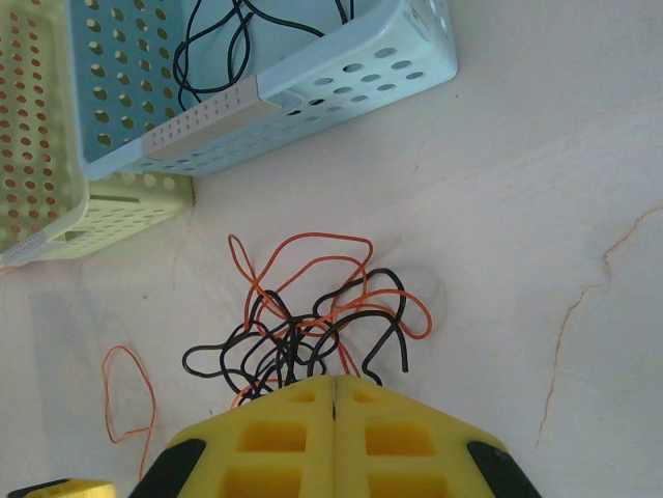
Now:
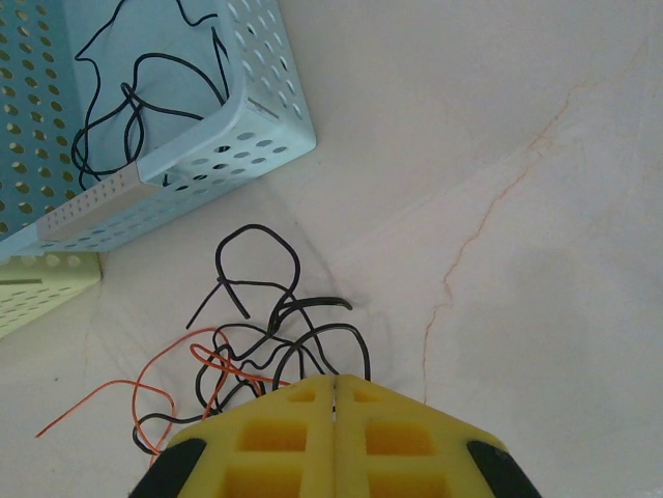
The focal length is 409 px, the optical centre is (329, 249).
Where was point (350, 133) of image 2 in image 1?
[503, 61]
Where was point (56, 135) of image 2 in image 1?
[159, 46]
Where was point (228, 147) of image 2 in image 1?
[360, 66]
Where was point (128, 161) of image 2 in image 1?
[231, 80]
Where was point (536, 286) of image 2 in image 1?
out of view
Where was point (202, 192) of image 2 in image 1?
[313, 120]
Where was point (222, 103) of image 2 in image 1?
[343, 16]
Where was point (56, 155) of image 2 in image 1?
[158, 68]
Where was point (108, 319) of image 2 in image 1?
[197, 246]
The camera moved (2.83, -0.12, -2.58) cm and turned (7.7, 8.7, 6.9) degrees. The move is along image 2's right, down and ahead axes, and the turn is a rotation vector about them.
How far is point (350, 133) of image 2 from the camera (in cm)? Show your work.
Match in image 1: (503, 61)
Lens distortion: small
With the camera's turn undone = (503, 61) rotated by (-7.7, -8.7, -6.9) degrees = (409, 117)
Disparity in x = 409 − 350 = 59 px
Pixels from centre = 409 − 329 = 80 px
Depth = (focal length × move right − pixels from centre × move ahead) ÷ disparity = (409 × 2.83 − 80 × (-2.58)) ÷ 59 = (1157.47 − (-206.4)) ÷ 59 = 1363.87 ÷ 59 = 23.1 cm
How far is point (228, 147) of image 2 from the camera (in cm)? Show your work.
Match in image 1: (360, 66)
Lens distortion: small
With the camera's turn undone = (360, 66) rotated by (-7.7, -8.7, -6.9) degrees = (280, 129)
Disparity in x = 280 − 228 = 52 px
Pixels from centre = 280 − 329 = -49 px
Depth = (focal length × move right − pixels from centre × move ahead) ÷ disparity = (409 × 2.83 − (-49) × (-2.58)) ÷ 52 = (1157.47 − 126.42) ÷ 52 = 1031.05 ÷ 52 = 19.8 cm
